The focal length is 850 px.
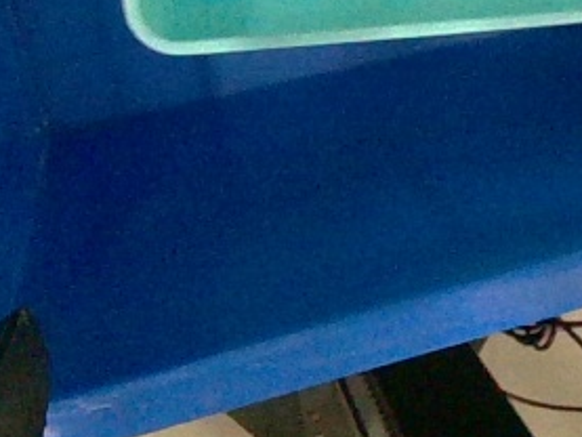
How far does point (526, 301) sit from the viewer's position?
224mm

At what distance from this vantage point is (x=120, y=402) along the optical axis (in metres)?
0.196

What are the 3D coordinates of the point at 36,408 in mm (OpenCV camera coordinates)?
(-28, 21, 97)

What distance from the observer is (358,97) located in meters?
0.326

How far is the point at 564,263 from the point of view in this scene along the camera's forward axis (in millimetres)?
223

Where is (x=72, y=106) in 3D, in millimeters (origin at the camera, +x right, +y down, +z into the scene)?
(-84, -44, 330)

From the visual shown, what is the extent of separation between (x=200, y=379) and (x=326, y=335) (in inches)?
1.27

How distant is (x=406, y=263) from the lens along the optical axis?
22.8 cm

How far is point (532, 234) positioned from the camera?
233mm

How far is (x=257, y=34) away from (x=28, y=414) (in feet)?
0.507

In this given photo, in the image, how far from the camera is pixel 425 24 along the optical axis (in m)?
0.242

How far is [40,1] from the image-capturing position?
0.309 meters

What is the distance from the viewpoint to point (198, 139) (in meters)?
0.316

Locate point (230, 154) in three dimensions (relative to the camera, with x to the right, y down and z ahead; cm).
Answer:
(-2.1, -2.3, 30.6)
